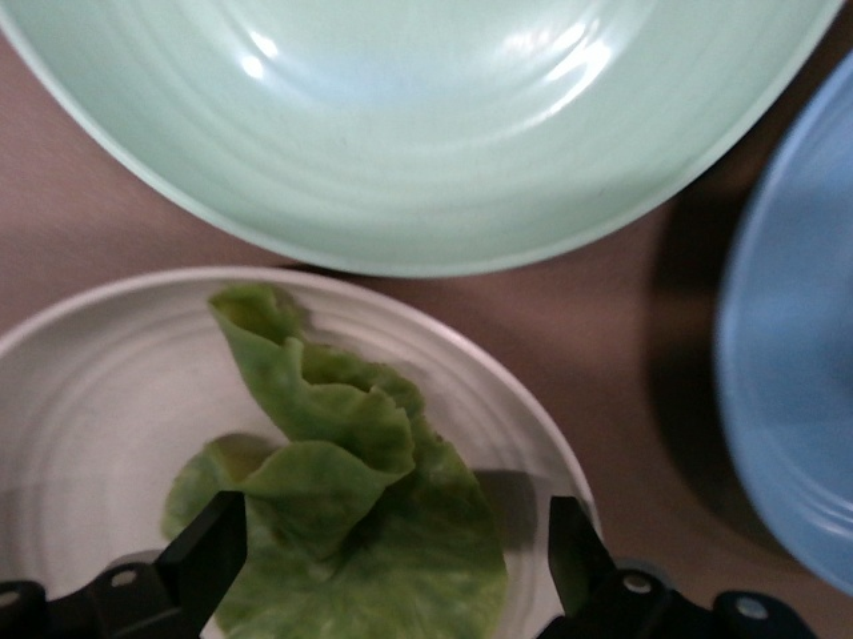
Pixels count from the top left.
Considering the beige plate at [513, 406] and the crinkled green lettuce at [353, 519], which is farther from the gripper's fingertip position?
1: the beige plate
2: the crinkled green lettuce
1
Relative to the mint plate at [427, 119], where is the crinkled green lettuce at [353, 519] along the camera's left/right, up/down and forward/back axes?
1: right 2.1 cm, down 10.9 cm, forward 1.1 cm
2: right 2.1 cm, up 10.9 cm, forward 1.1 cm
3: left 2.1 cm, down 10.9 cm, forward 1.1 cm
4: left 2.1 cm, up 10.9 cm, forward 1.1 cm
3
